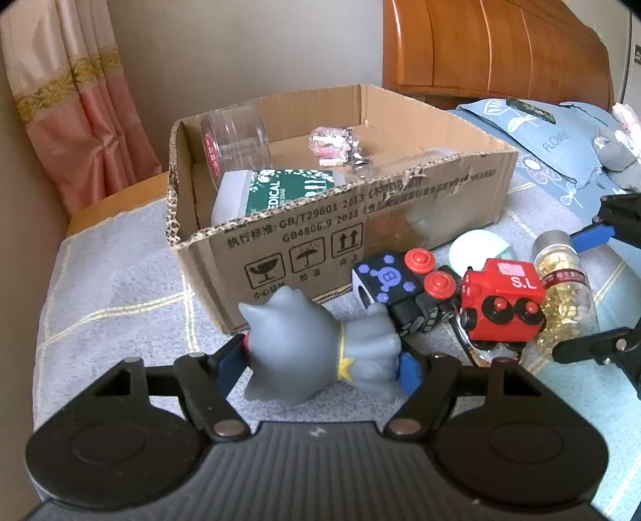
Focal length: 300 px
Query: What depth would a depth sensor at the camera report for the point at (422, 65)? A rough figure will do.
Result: 0.64 m
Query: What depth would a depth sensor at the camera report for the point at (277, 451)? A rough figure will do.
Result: 0.05 m
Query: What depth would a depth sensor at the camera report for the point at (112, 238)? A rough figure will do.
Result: 0.25 m
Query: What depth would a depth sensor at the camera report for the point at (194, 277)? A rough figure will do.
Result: 0.13 m
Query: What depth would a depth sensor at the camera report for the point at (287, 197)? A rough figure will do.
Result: 0.18 m
